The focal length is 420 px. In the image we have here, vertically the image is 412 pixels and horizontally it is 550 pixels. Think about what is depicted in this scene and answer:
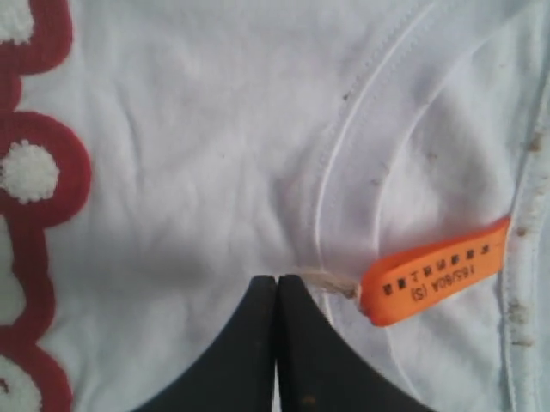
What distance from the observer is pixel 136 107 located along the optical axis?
12.9cm

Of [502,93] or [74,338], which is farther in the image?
[74,338]

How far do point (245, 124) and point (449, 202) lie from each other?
65mm

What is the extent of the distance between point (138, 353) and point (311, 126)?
0.098 metres

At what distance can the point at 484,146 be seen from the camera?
0.404 ft

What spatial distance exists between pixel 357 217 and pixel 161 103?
0.226ft

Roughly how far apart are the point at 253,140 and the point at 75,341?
0.313ft

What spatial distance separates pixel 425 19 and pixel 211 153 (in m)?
0.070

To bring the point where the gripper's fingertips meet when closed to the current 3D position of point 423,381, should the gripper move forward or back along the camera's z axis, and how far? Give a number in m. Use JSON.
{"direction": "forward", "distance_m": 0.024}

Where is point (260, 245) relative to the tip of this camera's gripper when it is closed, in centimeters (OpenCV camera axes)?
(-0.6, -1.6, 1.4)

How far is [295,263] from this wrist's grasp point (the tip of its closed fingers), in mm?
19

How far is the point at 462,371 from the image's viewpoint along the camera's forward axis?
14.2 centimetres

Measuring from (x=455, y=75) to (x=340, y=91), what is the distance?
32 mm

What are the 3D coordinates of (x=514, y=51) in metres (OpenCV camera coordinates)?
(0.065, -0.037, 0.115)

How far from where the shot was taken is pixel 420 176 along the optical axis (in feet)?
0.416

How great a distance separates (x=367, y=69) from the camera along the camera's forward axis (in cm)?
11.8

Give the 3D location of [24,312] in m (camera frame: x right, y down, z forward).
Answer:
(-0.086, 0.043, 0.147)

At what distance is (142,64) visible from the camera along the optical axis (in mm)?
125

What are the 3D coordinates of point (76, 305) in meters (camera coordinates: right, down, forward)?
(-0.068, 0.040, 0.146)

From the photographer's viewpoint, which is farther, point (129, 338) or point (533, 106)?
point (129, 338)

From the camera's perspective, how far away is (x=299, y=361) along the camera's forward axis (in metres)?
0.075

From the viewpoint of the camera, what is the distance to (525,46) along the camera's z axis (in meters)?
0.115

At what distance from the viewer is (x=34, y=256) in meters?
0.142

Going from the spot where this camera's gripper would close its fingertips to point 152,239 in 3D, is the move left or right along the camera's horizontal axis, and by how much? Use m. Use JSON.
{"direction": "left", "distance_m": 0.041}
